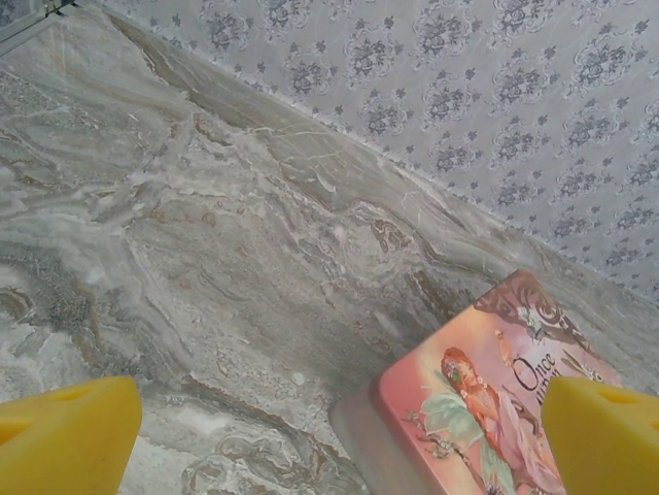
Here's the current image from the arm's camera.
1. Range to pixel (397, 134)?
approximately 57.0 centimetres
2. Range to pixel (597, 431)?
approximately 7.5 centimetres
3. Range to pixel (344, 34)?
approximately 48.4 centimetres
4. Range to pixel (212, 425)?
approximately 28.6 centimetres
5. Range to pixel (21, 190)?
approximately 31.6 centimetres
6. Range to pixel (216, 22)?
approximately 49.8 centimetres
